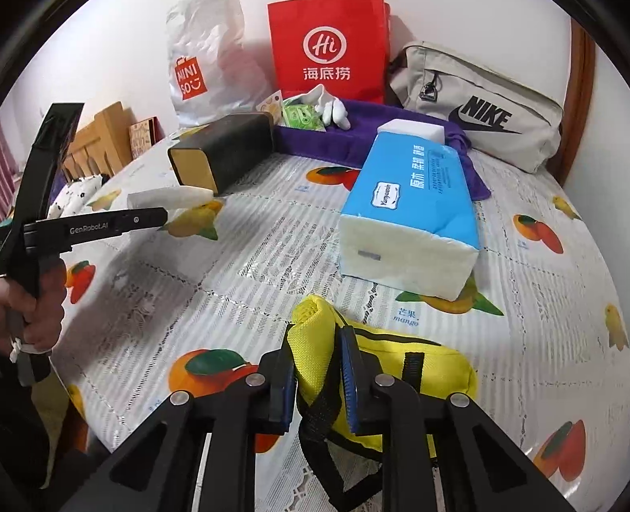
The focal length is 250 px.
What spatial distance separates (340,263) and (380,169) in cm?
7.5

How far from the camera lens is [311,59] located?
0.384 metres

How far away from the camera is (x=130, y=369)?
0.129 meters

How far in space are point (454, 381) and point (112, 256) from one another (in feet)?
1.073

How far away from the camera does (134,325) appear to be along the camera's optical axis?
0.506ft

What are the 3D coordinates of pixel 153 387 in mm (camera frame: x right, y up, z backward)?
(-109, -86, -122)

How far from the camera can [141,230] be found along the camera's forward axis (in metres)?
0.233

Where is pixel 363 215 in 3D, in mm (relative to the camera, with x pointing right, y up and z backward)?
(28, 23, -140)

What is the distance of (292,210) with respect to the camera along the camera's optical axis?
236 millimetres

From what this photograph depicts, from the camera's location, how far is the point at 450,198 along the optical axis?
0.145 meters

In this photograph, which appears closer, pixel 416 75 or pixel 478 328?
pixel 478 328

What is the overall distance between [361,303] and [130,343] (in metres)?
0.178

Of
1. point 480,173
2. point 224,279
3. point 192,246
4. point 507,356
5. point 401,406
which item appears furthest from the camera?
point 480,173

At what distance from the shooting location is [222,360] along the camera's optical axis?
0.138 m

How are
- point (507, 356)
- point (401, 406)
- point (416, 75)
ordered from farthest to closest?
1. point (416, 75)
2. point (507, 356)
3. point (401, 406)

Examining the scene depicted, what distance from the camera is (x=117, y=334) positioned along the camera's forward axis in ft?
0.485

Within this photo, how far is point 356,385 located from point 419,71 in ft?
1.647

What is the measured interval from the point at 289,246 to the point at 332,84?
0.405 m

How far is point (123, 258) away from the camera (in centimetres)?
20.6

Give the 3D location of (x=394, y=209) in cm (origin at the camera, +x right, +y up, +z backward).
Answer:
(4.7, 2.8, -13.9)

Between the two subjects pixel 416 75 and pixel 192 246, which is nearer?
pixel 192 246
